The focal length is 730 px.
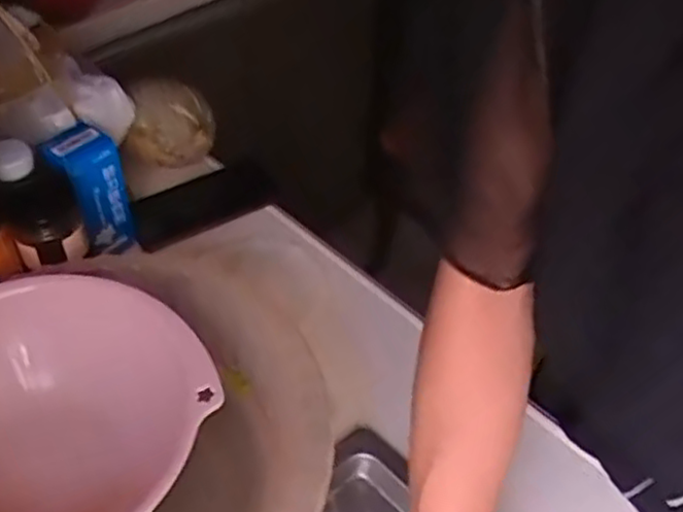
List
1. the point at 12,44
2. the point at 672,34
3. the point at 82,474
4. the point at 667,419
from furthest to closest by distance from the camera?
the point at 12,44 > the point at 82,474 > the point at 667,419 > the point at 672,34

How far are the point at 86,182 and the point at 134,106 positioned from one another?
16.3cm

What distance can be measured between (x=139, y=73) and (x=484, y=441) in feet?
2.950

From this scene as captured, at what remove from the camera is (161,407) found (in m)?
0.535

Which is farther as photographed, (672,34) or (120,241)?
(120,241)

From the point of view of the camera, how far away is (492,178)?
35.6cm

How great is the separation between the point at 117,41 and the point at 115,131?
1.298ft

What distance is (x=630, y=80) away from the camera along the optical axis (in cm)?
26.3

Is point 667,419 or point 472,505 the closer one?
point 667,419

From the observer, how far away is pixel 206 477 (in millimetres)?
548

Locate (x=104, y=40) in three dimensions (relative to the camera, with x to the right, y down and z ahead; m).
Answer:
(-0.367, -0.334, 1.098)

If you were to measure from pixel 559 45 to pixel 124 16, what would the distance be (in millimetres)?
966

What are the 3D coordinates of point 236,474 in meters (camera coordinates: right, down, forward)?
(-0.080, 0.165, 0.546)

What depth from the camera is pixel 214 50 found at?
1.232 m

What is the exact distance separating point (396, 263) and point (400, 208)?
0.476 feet

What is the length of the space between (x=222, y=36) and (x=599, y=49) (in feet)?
3.487

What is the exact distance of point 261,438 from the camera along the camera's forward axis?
0.557 m

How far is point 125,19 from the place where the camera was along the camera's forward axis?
110.2cm

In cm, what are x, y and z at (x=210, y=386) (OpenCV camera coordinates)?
(-8.7, 8.7, 47.8)

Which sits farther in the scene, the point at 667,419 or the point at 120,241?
the point at 120,241

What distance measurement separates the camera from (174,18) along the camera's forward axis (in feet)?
3.798

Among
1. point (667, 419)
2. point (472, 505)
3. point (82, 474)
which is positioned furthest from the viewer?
point (82, 474)

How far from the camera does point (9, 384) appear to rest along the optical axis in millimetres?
537
